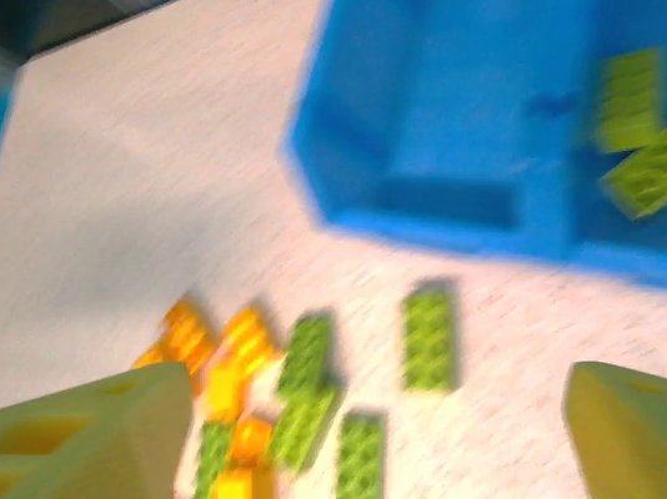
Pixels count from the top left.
From the viewpoint of this photo, the long green brick seen at (302,424) is 34 centimetres away.
From one end to the other, the long green brick seen at (302,424) is roughly 6 centimetres.
The long green brick seen at (302,424) is approximately 3 centimetres in width.
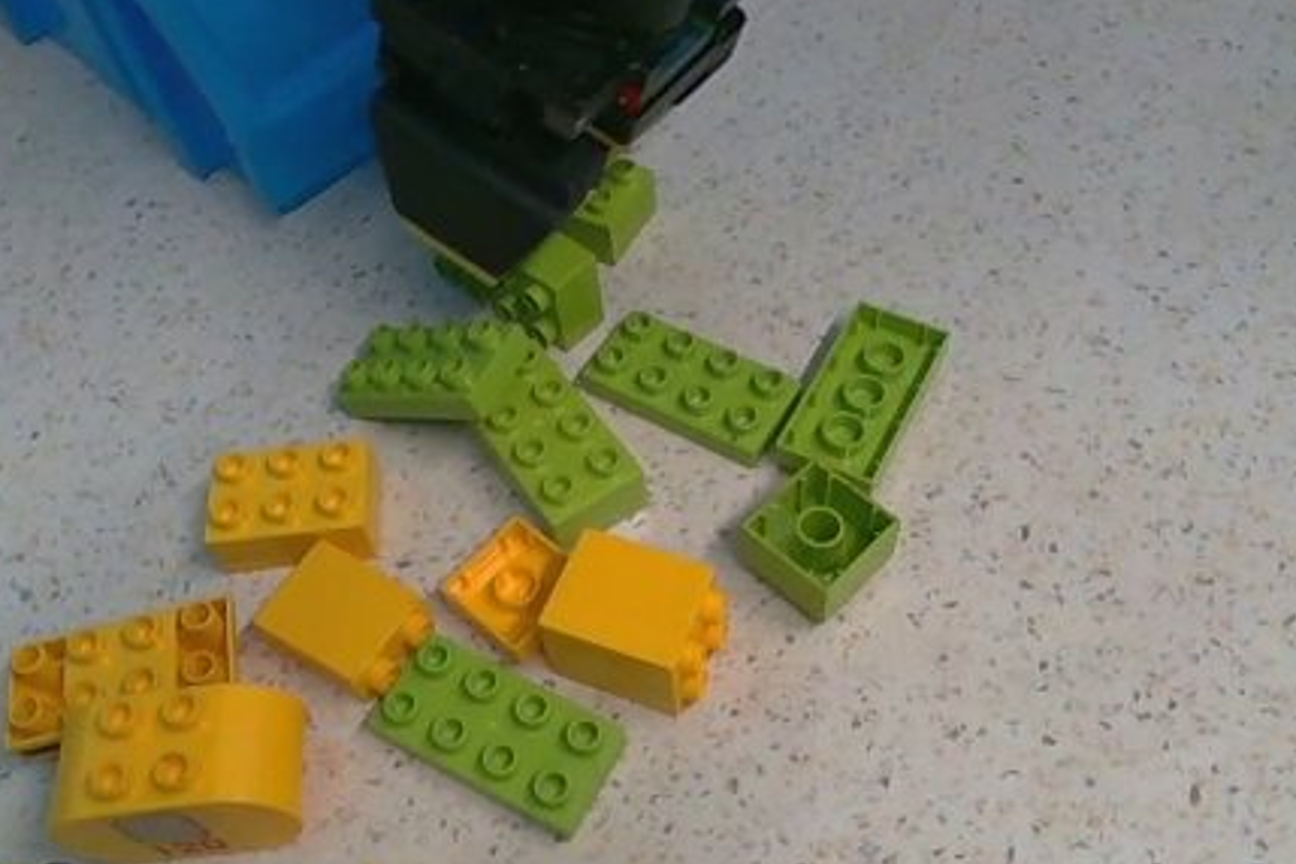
From the viewpoint of this photo, the green brick seen at (530,747) is 31 centimetres away.
From one end to the other, the green brick seen at (530,747) is roughly 6 centimetres.
The green brick seen at (530,747) is approximately 3 centimetres in width.
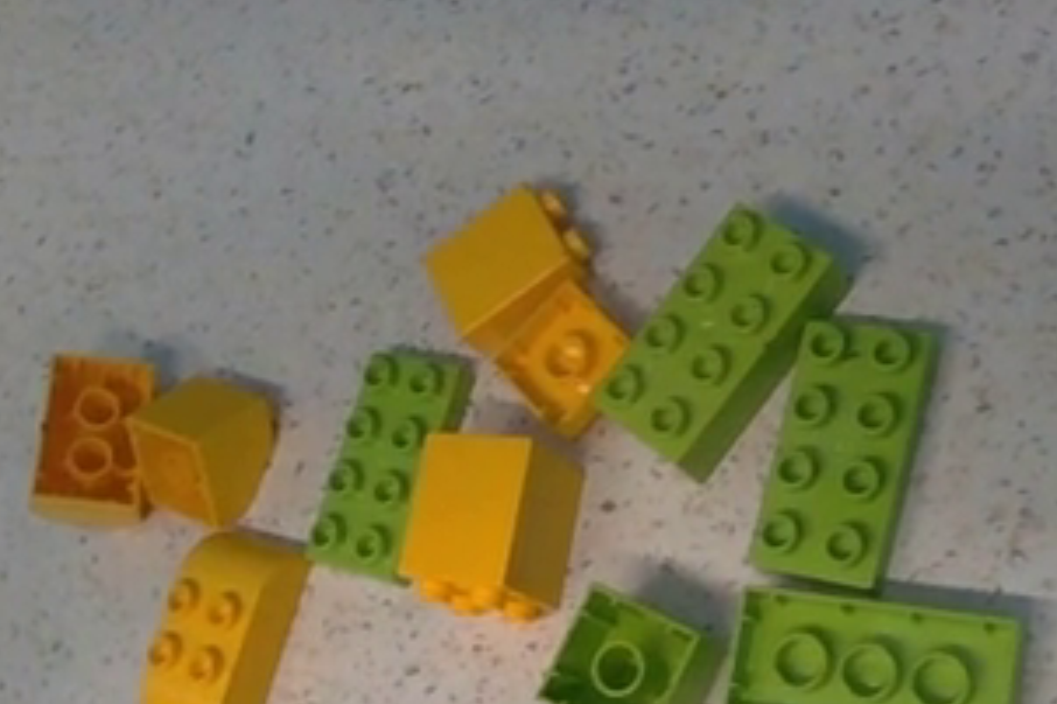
From the viewpoint of this photo, the studs-up green brick seen at (698,373) is 34 centimetres away.
From one end to the other, the studs-up green brick seen at (698,373) is roughly 6 centimetres.
The studs-up green brick seen at (698,373) is approximately 3 centimetres in width.
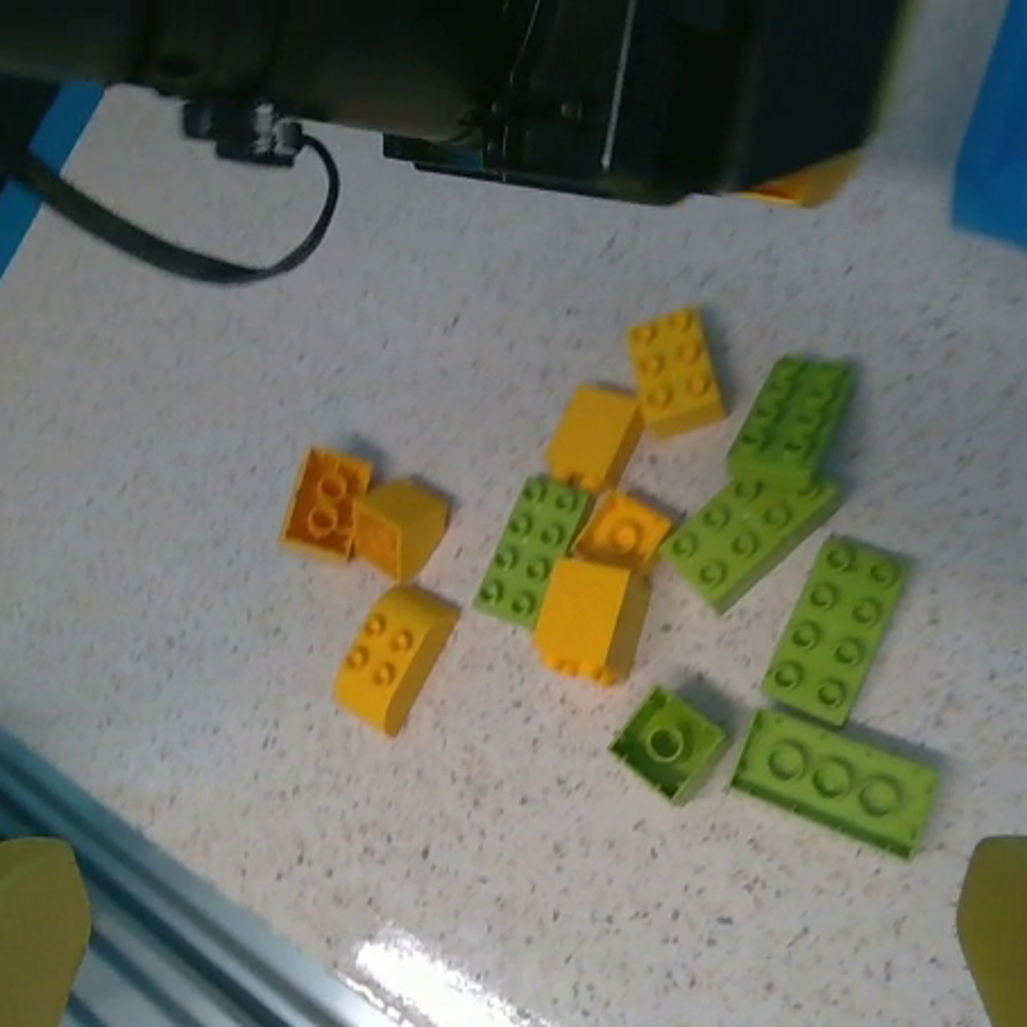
From the viewpoint of this photo, the long green brick seen at (844,783) is 30 centimetres away.
